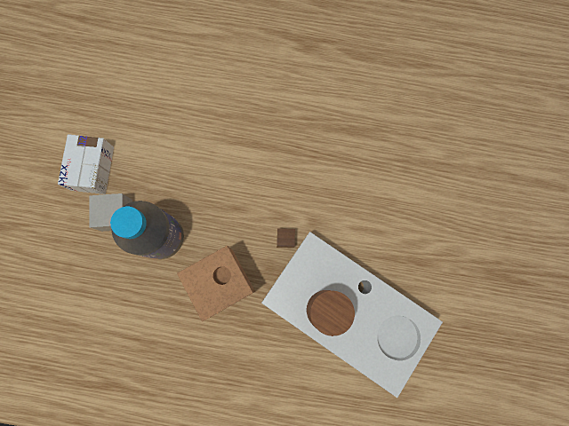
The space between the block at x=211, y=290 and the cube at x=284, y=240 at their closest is 1.9 inches.
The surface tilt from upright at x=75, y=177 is 90 deg.
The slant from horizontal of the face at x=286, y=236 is 0 deg.
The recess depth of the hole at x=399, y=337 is 0.4 inches.
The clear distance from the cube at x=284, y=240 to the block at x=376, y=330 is 0.2 inches.
